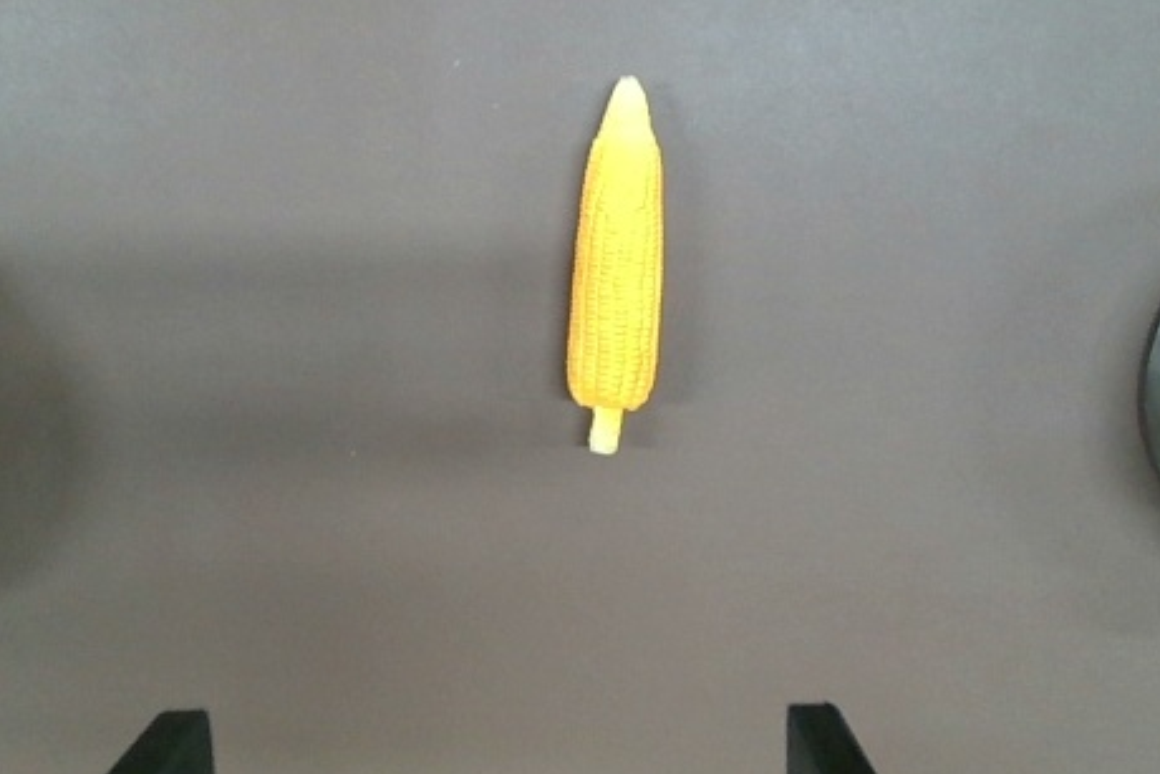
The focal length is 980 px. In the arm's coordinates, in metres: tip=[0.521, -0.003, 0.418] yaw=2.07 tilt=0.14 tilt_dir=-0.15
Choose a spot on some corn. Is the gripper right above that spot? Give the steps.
Corn: pixel (616, 311)
Going straight down, the gripper lands at: (600, 318)
Error right in the picture ≈ 0.009 m
Error up in the picture ≈ 0.003 m
Picture right, in the arm's axes = (cos(yaw), sin(yaw)) = (cos(2.07), sin(2.07)) = (-0.479, 0.878)
Picture up, in the arm's axes = (-sin(yaw), cos(yaw)) = (-0.878, -0.479)
Move = error right × picture right + error up × picture up = 0.009 × (-0.479, 0.878) + 0.003 × (-0.878, -0.479) = (-0.007, 0.006) m
New position = tip + move = (0.521, -0.003) + (-0.007, 0.006) = (0.514, 0.003) m
Distance to move = √((-0.007)² + 0.006²) = 0.009 m
Lined up (within 0.02 m)? 0.009 < 0.02, so yes
